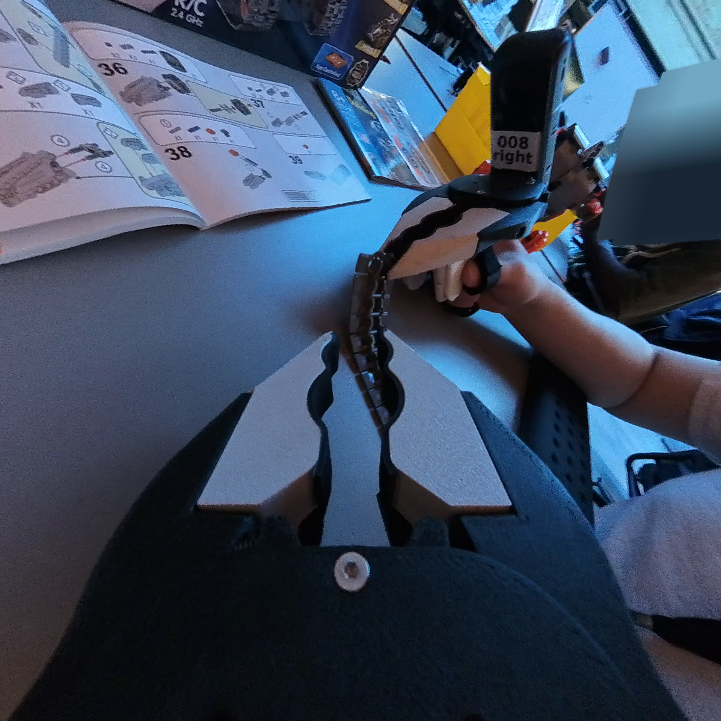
Quick one: depth of point 585,16? I need it in mm.

Roughly 4628 mm.

Estimate how far from the lens point 678,1 is. I need it in mm.

Roughly 4069 mm.

Tell me the distance from the camera to point 392,536. I need it in mm.

Roughly 162 mm.

What depth does the camera see point 203,204 at? I need it in mm.

Roughly 167 mm.

